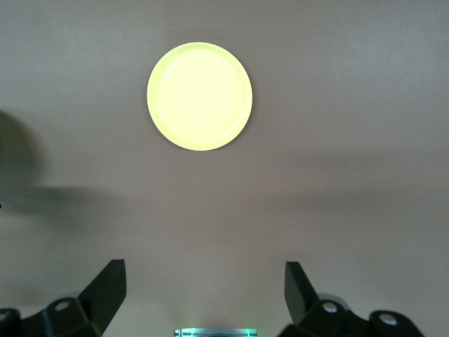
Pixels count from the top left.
[request] What's the remaining forward stroke to the yellow plate at (199, 95)? [inches] Digits only.
[reply] 13.6
[request] Operator question: is the yellow plate at (199, 95) to the gripper's left in this view?
[reply] Yes.
